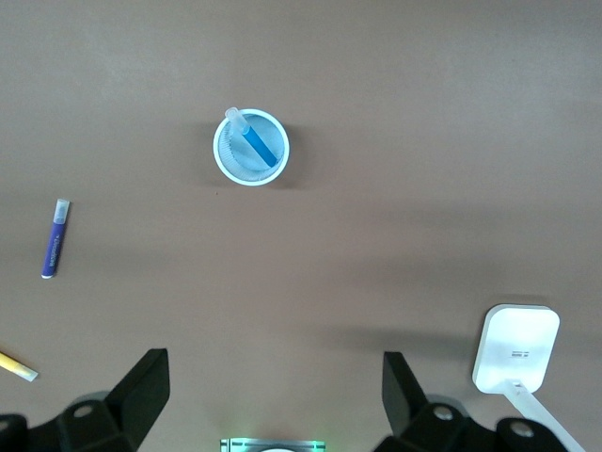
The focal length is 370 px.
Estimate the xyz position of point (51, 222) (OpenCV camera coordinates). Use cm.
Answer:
(-38.6, -0.7, 55.3)

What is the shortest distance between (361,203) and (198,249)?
0.262 m

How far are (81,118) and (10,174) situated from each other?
0.141m

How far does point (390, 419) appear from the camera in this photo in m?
0.134

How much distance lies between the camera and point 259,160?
52.8 cm

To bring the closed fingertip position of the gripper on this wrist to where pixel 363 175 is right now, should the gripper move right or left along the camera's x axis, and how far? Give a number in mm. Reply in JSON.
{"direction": "right", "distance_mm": 100}

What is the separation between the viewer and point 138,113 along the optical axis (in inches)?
20.17

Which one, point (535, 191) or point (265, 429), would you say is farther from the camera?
point (265, 429)

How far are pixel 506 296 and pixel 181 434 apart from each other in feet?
2.051

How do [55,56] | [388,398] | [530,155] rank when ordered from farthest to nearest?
[530,155] → [55,56] → [388,398]

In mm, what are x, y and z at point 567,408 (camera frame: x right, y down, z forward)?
(483, 330, 660)

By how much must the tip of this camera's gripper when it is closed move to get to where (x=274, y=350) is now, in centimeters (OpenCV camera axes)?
(-3.9, 15.0, 45.5)

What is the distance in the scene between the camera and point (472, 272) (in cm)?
58.5

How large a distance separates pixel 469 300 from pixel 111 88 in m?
0.634

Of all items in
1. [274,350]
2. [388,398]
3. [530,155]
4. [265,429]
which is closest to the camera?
[388,398]

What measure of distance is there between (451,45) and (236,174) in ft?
1.119

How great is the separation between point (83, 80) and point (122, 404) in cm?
52.7

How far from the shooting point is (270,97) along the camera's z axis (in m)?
0.509

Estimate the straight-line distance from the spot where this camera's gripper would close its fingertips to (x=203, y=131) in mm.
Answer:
428

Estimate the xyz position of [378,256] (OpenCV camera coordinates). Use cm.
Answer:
(11.9, 4.6, 57.5)

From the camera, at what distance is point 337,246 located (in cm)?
57.0

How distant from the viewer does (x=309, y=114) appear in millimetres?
516

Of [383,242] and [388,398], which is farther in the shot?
[383,242]

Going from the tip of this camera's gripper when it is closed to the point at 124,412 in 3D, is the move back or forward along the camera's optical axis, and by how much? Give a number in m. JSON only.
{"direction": "back", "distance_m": 0.050}

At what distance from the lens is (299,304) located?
596mm

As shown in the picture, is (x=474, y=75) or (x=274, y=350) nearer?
(x=474, y=75)

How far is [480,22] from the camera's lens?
0.487 metres
